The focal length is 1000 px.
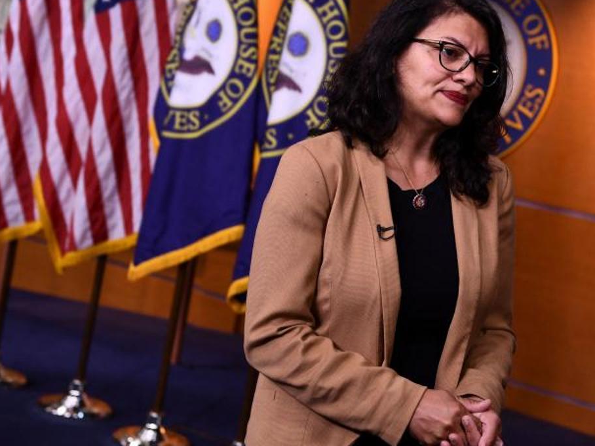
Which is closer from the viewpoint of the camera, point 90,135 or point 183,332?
point 90,135

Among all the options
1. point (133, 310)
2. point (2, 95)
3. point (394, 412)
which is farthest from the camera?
point (133, 310)

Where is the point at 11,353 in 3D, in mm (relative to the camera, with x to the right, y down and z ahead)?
(-1532, 698, 5363)

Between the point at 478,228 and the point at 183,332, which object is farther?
the point at 183,332

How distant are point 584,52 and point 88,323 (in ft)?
10.5

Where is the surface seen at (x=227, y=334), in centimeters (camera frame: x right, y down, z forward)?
(-47, 75, 671)

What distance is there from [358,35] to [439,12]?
183 inches

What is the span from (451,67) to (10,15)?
3528 millimetres

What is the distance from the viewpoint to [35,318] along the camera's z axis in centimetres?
621

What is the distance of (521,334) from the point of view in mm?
5917

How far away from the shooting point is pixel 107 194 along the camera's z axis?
4558mm

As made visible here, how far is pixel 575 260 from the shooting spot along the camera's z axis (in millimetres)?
5794

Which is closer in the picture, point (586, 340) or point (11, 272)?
point (11, 272)

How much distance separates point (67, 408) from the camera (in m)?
4.49

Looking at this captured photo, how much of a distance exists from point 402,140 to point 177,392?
12.3 ft

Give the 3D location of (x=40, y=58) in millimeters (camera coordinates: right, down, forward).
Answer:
(-1214, -778, 4731)

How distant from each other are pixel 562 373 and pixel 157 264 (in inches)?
106

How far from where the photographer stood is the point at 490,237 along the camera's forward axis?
5.78ft

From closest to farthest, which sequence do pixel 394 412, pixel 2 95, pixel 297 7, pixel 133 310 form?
pixel 394 412, pixel 297 7, pixel 2 95, pixel 133 310

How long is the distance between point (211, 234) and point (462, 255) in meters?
2.65

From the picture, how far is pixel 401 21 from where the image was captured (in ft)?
5.60

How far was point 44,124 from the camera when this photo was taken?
4.74m

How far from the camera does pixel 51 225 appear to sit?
4688mm
